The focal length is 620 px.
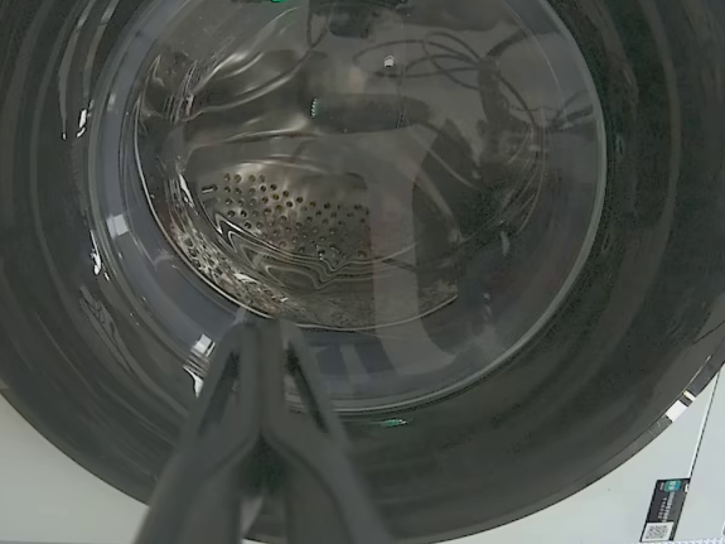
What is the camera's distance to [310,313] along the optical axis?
406mm

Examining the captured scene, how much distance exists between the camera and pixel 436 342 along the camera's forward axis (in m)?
0.399

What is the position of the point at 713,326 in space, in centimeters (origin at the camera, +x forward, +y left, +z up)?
(35.5, -18.4, -2.8)

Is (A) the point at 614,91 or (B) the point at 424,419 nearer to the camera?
(A) the point at 614,91

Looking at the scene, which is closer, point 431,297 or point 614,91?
point 614,91

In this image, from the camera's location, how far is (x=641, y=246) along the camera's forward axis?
34.4cm

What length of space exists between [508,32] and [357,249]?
151 millimetres

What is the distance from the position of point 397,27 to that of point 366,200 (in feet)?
0.332

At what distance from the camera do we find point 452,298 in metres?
0.392

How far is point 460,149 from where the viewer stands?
1.170 feet

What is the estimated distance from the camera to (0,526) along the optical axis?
46.5 cm

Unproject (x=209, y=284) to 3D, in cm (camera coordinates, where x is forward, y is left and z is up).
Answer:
(38.8, 9.8, -0.9)

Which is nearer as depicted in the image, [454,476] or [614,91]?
[614,91]

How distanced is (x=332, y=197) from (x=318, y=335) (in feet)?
0.313

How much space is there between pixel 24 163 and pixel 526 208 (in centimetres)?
27.5

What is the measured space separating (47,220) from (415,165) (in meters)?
0.208

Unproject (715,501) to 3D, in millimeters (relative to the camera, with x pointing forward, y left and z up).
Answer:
(458, -237, -155)

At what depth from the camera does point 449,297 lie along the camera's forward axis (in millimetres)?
392

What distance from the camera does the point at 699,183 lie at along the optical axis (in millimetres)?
322

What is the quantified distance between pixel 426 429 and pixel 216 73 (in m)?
0.247

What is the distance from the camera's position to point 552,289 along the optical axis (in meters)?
0.371
